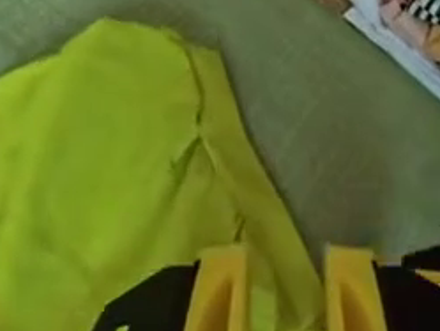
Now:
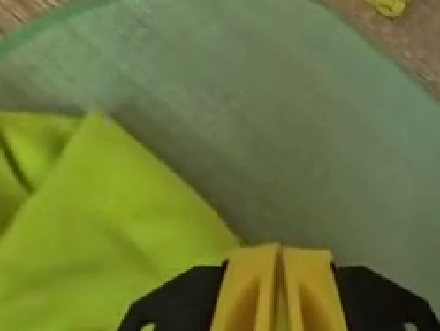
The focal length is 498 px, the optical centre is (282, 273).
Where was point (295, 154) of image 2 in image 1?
[95, 91]
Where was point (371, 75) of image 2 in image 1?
out of view
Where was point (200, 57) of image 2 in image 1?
out of view
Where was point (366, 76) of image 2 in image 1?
out of view
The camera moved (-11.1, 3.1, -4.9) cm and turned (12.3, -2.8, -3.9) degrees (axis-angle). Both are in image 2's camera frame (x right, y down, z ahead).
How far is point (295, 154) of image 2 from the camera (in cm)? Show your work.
In image 1: (95, 91)
Lens distortion: too large to triangulate
Depth by eye ~ 37.3 cm
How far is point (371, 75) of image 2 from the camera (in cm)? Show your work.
In image 1: out of view, so can't triangulate
Depth by eye ~ 47.2 cm
